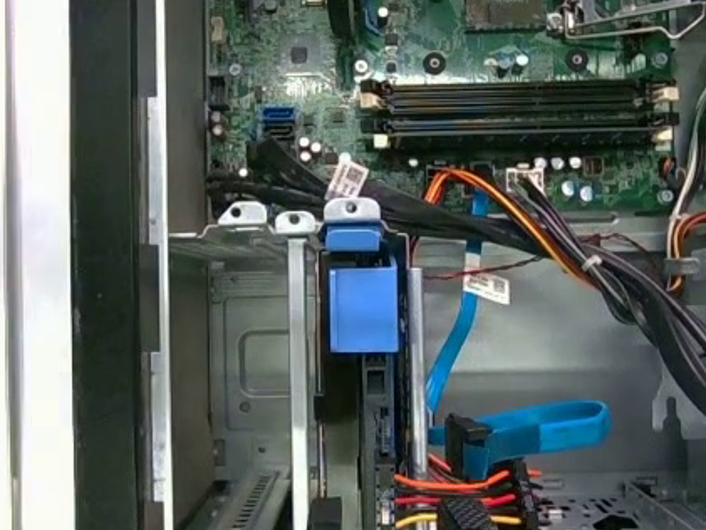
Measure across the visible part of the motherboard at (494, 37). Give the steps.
True size ≈ 24.3 cm
Edge pixels: (208, 37), (668, 37)
Apparent size = 668 - 208 = 460 px
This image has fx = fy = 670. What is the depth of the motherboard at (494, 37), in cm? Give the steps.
Depth = focal length × true size / apparent size = 670 × 24.3 / 460 = 35.4 cm
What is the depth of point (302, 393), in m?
0.210
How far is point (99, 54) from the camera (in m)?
0.195
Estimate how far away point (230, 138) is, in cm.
35.2
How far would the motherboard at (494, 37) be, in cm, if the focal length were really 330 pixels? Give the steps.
Depth = focal length × true size / apparent size = 330 × 24.3 / 460 = 17.4 cm
